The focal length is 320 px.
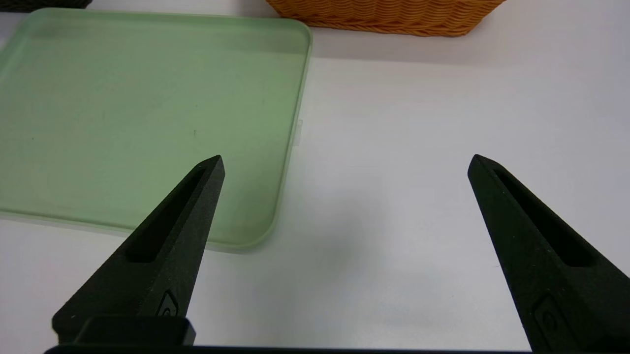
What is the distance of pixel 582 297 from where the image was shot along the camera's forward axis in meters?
0.065

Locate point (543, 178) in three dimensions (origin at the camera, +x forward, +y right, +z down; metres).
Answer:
(0.292, 0.208, 0.000)

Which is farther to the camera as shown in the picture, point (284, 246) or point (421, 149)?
point (421, 149)

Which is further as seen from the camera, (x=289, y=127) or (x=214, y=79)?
(x=214, y=79)

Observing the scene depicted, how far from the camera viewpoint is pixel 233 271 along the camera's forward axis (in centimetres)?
28.0

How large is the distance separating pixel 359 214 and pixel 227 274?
0.420 ft

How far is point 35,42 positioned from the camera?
1.326 ft

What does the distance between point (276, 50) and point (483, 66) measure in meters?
0.232

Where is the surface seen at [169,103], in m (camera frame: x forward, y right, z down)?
(0.353, -0.165, -0.084)

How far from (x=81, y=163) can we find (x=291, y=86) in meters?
0.236

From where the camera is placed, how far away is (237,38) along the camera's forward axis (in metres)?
0.383

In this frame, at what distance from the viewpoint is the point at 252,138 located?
32.8cm

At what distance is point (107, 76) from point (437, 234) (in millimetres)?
404

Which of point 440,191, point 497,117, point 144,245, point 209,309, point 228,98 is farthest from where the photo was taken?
point 228,98

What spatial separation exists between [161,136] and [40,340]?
20.7cm

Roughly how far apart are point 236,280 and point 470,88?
30.1 cm

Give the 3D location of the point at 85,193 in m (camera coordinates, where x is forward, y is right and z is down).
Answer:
(0.317, -0.232, 0.015)

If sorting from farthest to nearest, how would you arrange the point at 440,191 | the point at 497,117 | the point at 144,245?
the point at 497,117 → the point at 440,191 → the point at 144,245

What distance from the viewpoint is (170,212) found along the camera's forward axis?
9.0cm

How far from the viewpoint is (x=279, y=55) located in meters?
0.368

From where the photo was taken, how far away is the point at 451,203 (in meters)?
0.289

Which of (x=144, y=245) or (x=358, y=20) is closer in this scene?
(x=144, y=245)

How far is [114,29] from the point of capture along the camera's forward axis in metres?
0.404
